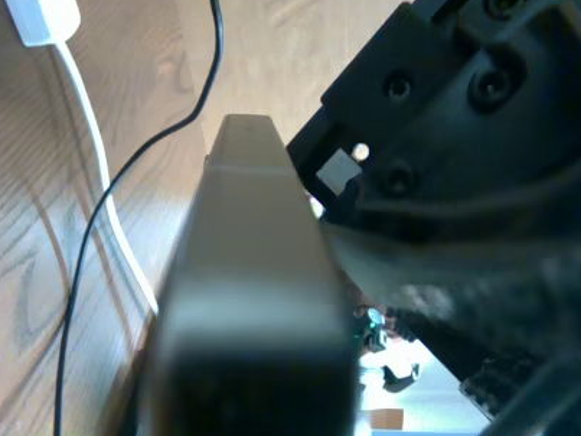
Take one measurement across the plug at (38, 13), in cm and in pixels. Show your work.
Physical size: about 5.2 cm
Opposite edges: (10, 13), (80, 13)
Size in the image = 80 - 10 = 70 px
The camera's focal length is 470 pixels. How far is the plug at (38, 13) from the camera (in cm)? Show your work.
Depth = focal length * physical size / size in the image = 470 * 5.2 / 70 = 34.9 cm
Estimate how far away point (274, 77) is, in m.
0.742
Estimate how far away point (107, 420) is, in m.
0.424
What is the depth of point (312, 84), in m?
0.740
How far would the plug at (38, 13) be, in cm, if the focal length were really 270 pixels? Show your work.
Depth = focal length * physical size / size in the image = 270 * 5.2 / 70 = 20.1 cm
